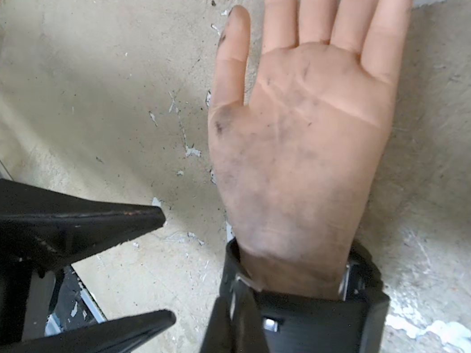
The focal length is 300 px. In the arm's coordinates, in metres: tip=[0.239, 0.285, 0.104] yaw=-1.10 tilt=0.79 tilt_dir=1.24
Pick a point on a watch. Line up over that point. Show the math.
Watch: pixel (323, 324)
Spot straight below the gripper: (286, 275)
Error right in the image ≈ 0.017 m
Error up in the image ≈ -0.013 m
Image right, in the arm's axes = (cos(yaw), sin(yaw)) = (cos(-1.10), sin(-1.10)) = (0.454, -0.891)
Image up, in the arm's axes = (-sin(yaw), cos(yaw)) = (0.891, 0.454)
Move = error right × image right + error up × image up = 0.017 × (0.454, -0.891) + (-0.013) × (0.891, 0.454) = (-0.004, -0.021) m
Target = tip + move = (0.239, 0.285) + (-0.004, -0.021) = (0.235, 0.264) m
Distance to move = √((-0.004)² + (-0.021)²) = 0.021 m
Lined up before moving (within 0.02 m)? 0.021 ≥ 0.02, so no
